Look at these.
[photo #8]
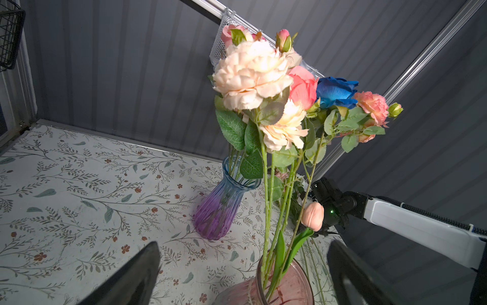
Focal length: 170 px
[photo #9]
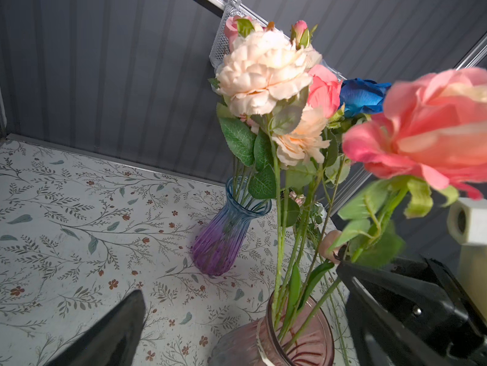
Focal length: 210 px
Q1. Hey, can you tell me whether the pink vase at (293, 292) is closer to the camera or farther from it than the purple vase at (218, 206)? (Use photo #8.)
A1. closer

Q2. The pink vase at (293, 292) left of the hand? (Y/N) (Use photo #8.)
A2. N

